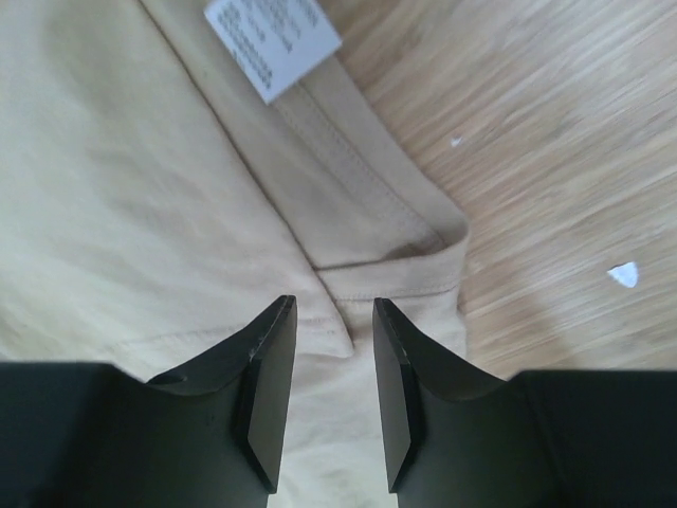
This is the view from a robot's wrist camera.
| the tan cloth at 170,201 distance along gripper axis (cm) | 5 |
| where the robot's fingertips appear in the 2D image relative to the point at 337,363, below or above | above |
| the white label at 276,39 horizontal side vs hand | left |
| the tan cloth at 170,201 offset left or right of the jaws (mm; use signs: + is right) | -68 |
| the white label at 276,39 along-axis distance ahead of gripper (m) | 0.05 |
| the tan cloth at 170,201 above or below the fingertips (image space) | above |
